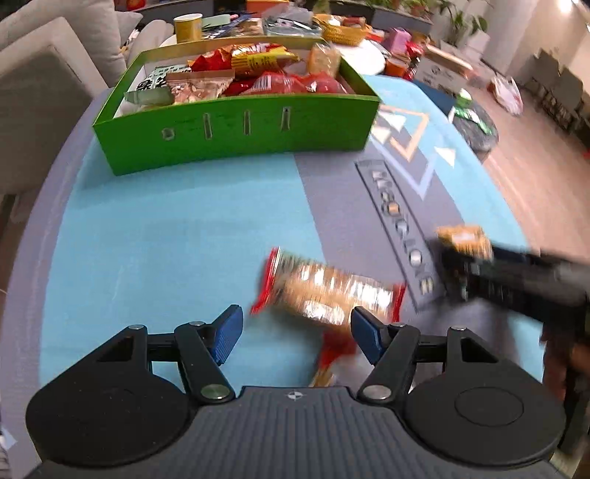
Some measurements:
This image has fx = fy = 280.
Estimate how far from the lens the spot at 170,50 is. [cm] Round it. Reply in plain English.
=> The distance between the lens and the spot at 170,50 is 29 cm.
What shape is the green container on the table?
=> It is a rectangular, open-topped box.
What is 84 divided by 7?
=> 12
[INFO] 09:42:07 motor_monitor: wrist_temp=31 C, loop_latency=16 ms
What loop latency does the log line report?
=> The log line reports a loop latency of 16 ms.
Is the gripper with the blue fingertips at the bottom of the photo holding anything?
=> No clear grasp is visible; its blue-tipped fingers are open near a clear wrapped snack pack.
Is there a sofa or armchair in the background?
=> Yes, at the upper left.
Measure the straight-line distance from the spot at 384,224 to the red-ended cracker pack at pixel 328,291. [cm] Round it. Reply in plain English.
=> The Euclidean distance from the spot at 384,224 to the red-ended cracker pack at pixel 328,291 measures 10 cm.
